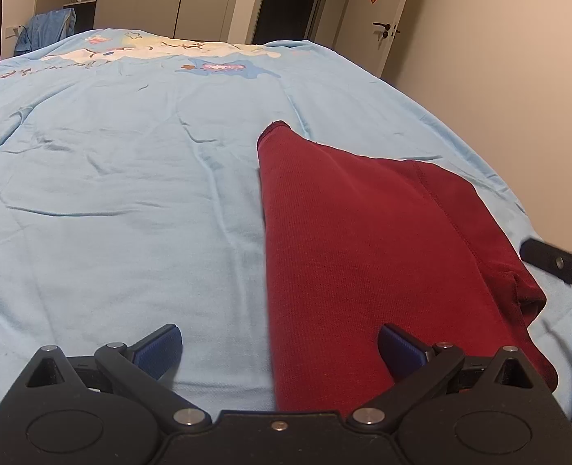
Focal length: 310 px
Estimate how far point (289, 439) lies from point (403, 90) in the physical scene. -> Around 264.6 centimeters.
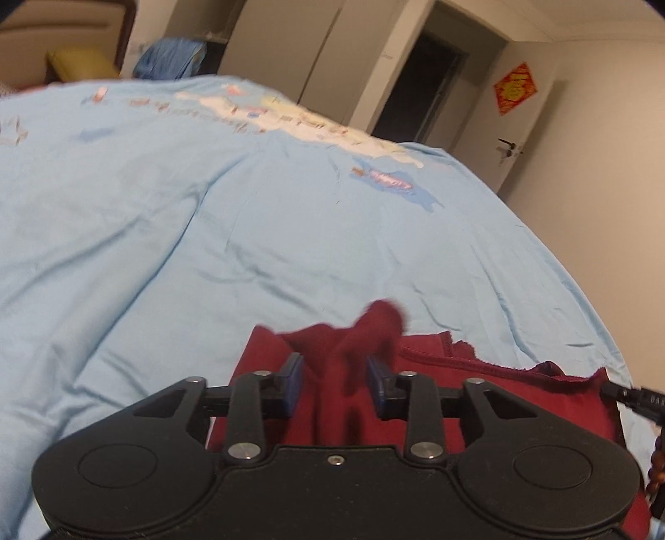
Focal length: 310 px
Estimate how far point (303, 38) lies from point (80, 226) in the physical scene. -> Around 275.1 centimeters.
